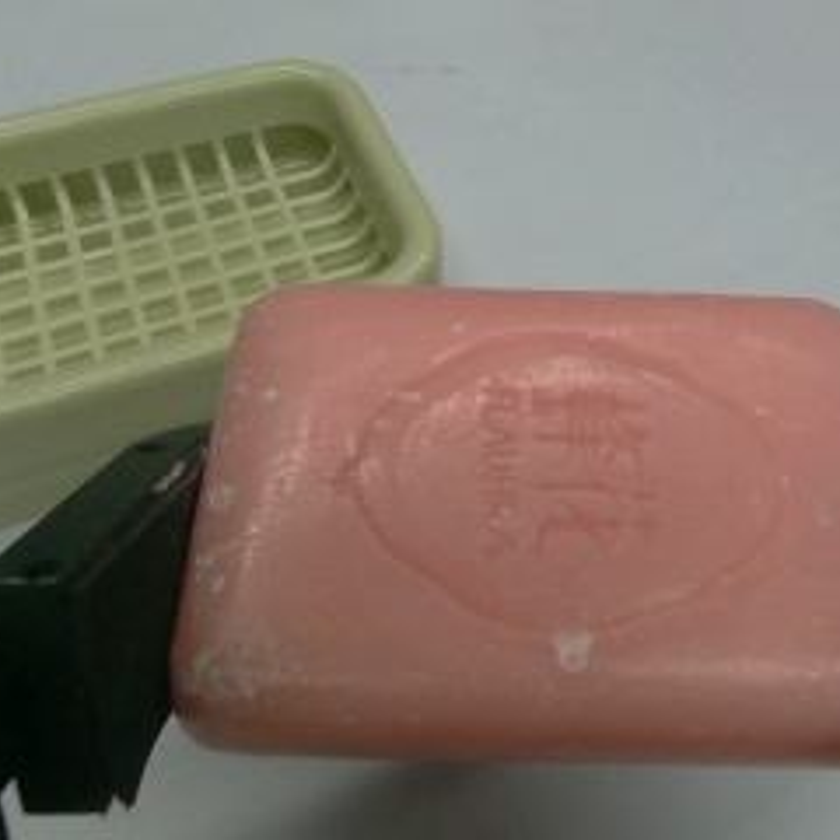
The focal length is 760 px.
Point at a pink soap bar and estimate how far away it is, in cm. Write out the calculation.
Pixel: (558, 537)
Edge pixels: (562, 759), (568, 297)
Size in the image = √((568 − 562)² + (759 − 297)²) = 462 px
Actual size ≈ 4.8 cm
Depth = focal length × actual size ÷ size in the image = 760 × 4.8 ÷ 462 = 7.9 cm
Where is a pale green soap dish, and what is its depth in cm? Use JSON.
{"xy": [47, 246], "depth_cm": 17.6}
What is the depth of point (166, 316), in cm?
16.7
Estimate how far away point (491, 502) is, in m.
0.075
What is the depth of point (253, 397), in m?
0.081
